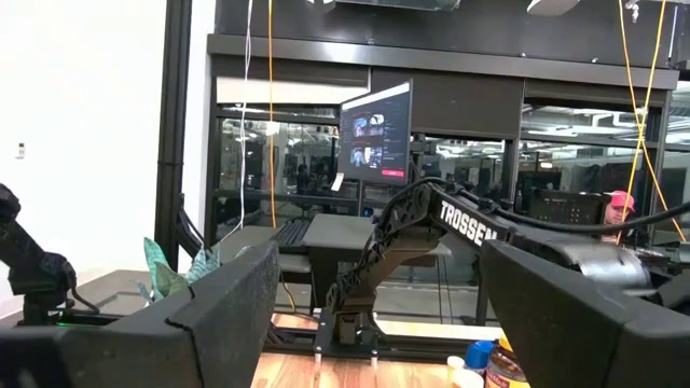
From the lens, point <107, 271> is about 3.0 meters away.
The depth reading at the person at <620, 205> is 2.1 meters.
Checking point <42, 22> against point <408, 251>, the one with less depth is point <408, 251>.
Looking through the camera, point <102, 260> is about 3.0 meters away.
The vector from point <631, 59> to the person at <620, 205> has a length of 2.2 meters.
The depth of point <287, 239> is 1.2 meters.
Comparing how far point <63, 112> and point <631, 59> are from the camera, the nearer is point <63, 112>.
